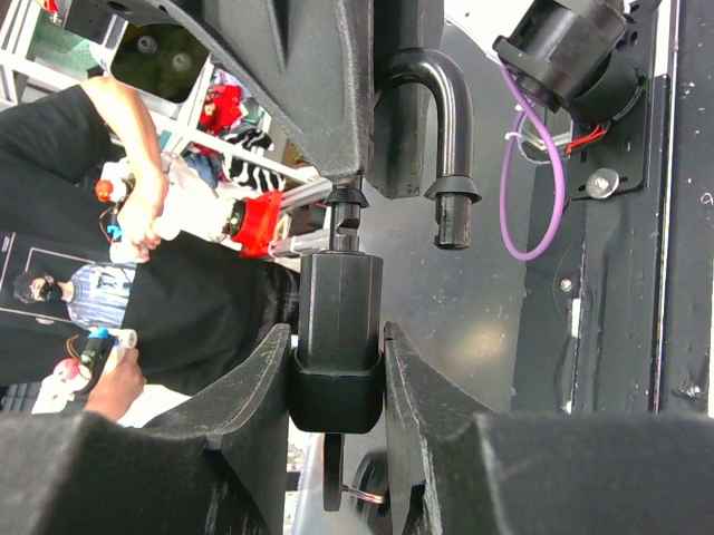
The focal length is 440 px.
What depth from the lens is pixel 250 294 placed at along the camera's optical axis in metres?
1.03

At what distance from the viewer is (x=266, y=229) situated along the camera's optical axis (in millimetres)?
992

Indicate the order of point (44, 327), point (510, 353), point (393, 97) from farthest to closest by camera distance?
point (44, 327)
point (510, 353)
point (393, 97)

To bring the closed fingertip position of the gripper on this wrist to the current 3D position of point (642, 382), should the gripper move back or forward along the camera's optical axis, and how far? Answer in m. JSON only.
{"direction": "forward", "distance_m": 0.201}

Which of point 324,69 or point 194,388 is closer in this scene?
point 324,69

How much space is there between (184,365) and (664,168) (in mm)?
909

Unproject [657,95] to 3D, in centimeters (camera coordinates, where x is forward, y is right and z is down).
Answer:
(39.2, 27.0, -15.8)

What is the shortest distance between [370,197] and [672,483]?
2.398 ft

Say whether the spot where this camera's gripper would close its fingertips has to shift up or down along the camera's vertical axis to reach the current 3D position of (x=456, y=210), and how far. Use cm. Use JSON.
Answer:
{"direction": "up", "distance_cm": 3.3}

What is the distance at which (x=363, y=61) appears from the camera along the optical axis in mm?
102

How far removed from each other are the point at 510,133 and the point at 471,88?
0.422 feet

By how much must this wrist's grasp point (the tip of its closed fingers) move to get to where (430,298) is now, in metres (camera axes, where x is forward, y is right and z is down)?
(0.423, 0.097, 0.017)

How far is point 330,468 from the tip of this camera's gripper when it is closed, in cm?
4.4

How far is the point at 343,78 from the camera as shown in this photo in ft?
0.34

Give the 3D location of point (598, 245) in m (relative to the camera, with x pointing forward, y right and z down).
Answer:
(0.404, 0.222, -0.022)

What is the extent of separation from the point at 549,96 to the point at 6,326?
3.015ft

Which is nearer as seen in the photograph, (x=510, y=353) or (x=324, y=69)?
(x=324, y=69)

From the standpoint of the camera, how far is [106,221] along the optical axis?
85.7 centimetres

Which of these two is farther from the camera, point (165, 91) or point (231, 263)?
point (231, 263)

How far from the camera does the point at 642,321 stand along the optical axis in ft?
1.18

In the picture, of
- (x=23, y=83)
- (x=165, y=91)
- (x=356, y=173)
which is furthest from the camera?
(x=23, y=83)

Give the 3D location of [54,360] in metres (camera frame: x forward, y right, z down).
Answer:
(0.820, -0.579, 0.172)

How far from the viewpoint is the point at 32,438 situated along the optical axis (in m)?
0.03

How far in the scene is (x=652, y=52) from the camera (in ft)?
1.32

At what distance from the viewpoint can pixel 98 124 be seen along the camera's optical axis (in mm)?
880

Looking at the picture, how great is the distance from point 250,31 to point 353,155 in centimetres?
4.8

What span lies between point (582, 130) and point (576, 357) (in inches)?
8.87
